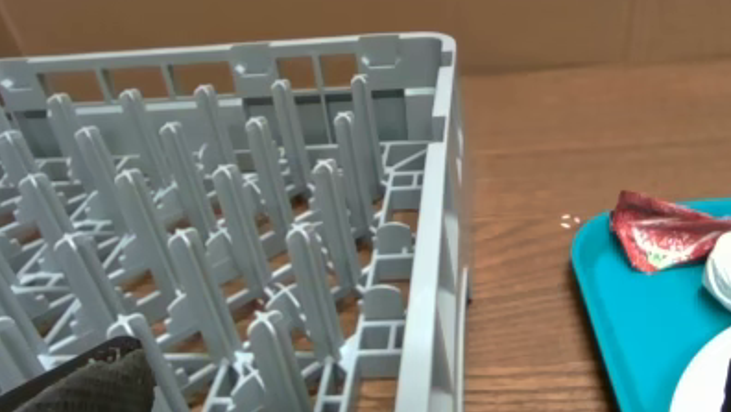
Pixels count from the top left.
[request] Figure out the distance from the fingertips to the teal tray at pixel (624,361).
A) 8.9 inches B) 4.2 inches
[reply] A)
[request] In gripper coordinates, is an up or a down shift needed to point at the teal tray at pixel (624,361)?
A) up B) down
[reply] B)
